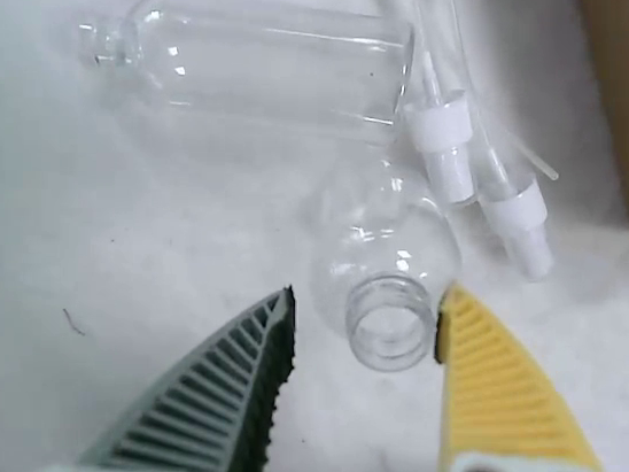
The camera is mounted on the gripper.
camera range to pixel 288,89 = 209 millimeters.
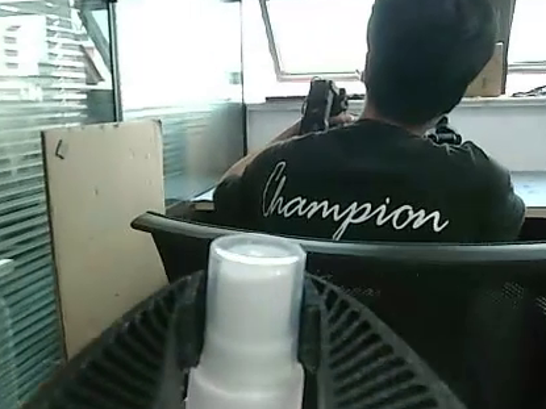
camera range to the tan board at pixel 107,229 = 1258 millimeters.
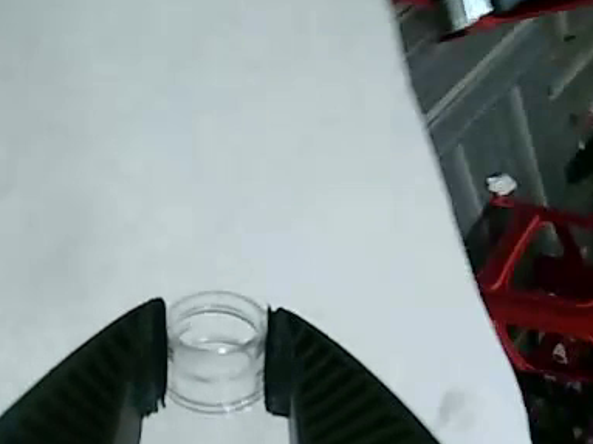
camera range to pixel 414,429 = 101 millimeters.
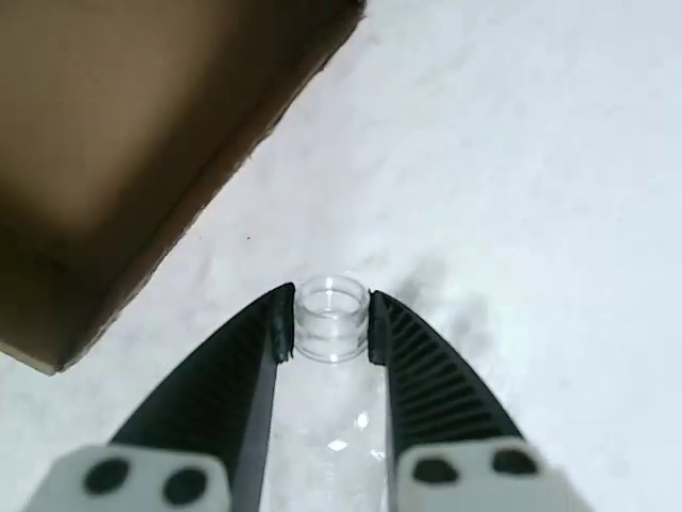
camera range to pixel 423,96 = 185 millimeters.
